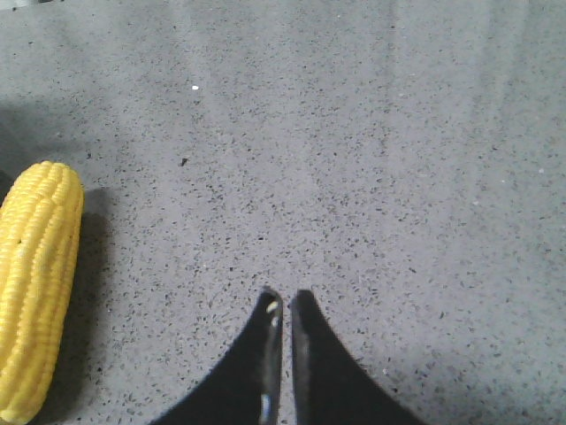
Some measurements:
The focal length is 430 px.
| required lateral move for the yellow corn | Left |
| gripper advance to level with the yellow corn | 13 centimeters |
